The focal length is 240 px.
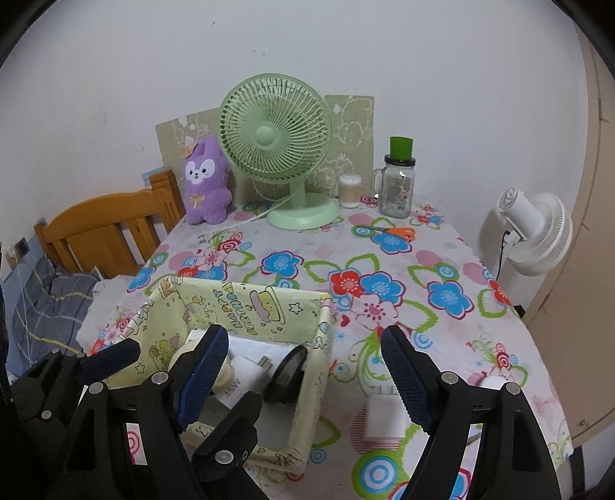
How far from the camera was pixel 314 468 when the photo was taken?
155mm

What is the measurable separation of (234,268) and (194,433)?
0.32m

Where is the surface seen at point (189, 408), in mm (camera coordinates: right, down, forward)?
(-41, 53, 62)

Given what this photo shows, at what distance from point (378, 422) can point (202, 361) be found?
0.18 meters

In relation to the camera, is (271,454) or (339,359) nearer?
(271,454)

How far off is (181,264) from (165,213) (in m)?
0.28

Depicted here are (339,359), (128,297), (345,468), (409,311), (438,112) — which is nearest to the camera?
(345,468)

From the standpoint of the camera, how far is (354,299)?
0.34m

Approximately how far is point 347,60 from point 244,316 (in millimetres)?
600

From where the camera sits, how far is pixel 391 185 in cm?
50.4

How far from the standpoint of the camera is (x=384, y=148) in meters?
0.58

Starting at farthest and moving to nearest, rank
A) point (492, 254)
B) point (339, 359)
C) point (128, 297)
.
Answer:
point (492, 254) > point (128, 297) > point (339, 359)

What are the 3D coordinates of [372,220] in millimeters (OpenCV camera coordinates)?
(147, -67, 533)

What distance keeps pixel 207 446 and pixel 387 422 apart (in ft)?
0.57

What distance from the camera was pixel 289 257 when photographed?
434 mm

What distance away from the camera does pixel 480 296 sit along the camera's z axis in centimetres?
31.5

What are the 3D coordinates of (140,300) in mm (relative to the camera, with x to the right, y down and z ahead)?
(-305, 87, 358)

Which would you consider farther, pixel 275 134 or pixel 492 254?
pixel 492 254

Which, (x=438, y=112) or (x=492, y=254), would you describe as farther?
(x=492, y=254)

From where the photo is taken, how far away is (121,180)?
596 mm

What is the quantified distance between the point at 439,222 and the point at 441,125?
0.946 ft

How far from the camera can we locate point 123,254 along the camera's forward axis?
2.351 ft

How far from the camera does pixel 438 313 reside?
0.987 ft
